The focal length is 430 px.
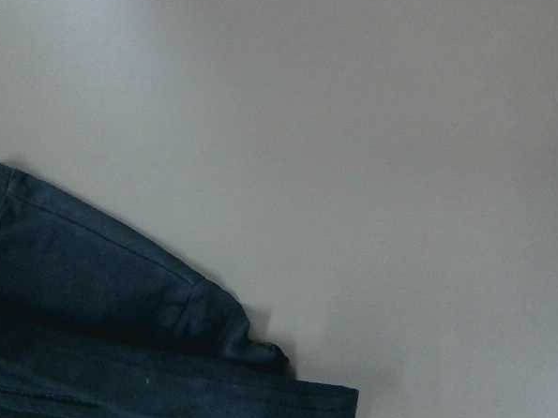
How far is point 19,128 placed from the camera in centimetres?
27.1

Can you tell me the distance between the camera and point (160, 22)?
0.955 ft

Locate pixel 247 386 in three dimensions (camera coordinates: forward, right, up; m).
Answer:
(0.218, -0.016, -0.089)

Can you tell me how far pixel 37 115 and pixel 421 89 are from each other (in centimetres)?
24.4

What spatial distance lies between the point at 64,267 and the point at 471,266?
0.23m

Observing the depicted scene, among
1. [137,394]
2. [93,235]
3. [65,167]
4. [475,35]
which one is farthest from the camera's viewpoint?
[475,35]

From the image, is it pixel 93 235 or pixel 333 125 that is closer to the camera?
pixel 93 235

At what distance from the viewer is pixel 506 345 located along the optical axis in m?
0.23

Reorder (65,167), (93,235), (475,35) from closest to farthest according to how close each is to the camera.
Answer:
1. (93,235)
2. (65,167)
3. (475,35)

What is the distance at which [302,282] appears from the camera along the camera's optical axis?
0.24 m

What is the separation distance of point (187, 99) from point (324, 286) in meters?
0.14

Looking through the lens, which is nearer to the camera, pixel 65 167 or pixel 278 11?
pixel 65 167

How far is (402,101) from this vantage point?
0.895 feet

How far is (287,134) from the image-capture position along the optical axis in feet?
0.88

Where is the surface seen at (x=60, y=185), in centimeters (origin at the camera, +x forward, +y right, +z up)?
(26.0, -13.2, 1.4)

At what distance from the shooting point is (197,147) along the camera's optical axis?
266 millimetres

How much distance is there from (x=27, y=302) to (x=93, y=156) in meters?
0.09

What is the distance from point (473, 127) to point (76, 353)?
259 mm

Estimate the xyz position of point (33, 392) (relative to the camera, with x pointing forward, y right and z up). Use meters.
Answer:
(0.217, -0.124, -0.093)

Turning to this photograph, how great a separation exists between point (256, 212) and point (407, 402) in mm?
131

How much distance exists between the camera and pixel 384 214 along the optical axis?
0.833 ft

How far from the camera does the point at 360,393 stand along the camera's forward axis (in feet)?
0.75

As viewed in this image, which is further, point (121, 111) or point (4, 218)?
point (121, 111)
